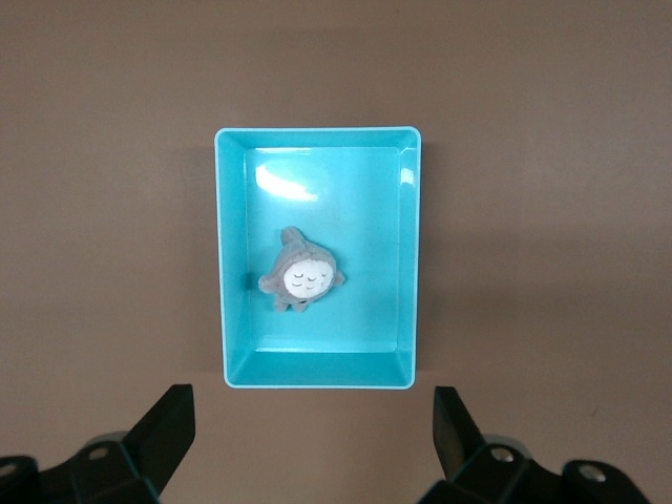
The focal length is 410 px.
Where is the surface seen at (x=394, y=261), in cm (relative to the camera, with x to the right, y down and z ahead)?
(8.0, 0.8, 59.5)

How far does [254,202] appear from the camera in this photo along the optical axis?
23.04 inches

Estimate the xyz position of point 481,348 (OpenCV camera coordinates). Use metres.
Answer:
(0.214, 0.138, 0.611)

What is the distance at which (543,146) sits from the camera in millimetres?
569

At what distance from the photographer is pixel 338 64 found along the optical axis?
55.9 centimetres

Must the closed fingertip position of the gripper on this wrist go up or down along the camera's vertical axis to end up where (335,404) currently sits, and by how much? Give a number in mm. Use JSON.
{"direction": "down", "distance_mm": 167}

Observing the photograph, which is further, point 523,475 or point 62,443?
point 62,443

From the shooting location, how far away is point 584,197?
0.577 m

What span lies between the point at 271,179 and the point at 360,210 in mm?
135

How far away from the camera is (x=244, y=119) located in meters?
0.571

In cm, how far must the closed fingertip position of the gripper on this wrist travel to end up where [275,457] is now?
54.8

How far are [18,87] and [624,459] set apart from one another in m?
1.058

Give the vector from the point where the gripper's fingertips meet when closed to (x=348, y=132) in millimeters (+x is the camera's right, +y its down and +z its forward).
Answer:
(21, -210, 321)

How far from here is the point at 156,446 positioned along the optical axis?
0.123 meters

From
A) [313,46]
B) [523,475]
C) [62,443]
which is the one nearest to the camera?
[523,475]

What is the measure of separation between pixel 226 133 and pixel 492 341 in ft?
1.556

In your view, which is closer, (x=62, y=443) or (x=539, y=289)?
(x=539, y=289)

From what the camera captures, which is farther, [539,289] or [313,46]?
[539,289]

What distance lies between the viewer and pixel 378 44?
0.555m

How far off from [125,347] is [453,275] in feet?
1.662

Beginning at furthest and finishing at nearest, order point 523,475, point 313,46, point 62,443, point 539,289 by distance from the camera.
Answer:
point 62,443
point 539,289
point 313,46
point 523,475

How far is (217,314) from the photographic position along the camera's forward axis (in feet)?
2.003

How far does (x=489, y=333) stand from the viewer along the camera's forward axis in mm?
607

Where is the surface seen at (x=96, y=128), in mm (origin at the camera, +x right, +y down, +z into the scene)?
(-347, -182, 575)

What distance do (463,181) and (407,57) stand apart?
0.187 meters

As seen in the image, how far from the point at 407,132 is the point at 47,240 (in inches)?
21.29

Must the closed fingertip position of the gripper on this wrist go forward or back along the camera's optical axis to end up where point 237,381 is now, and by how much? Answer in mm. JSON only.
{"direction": "forward", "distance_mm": 362}
